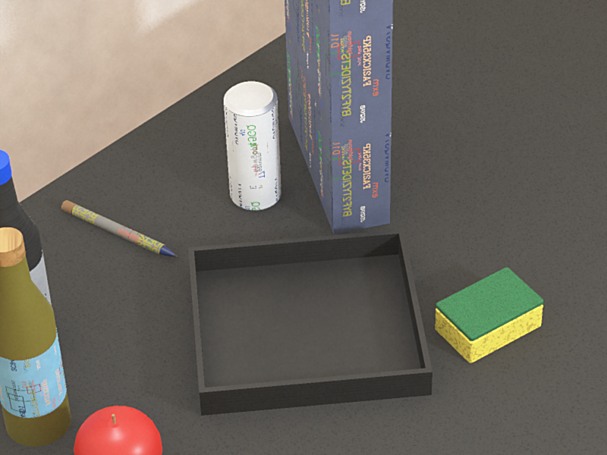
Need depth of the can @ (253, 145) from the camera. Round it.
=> 1.8 meters
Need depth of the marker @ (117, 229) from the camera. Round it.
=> 1.9 meters
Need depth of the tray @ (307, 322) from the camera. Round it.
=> 1.8 meters
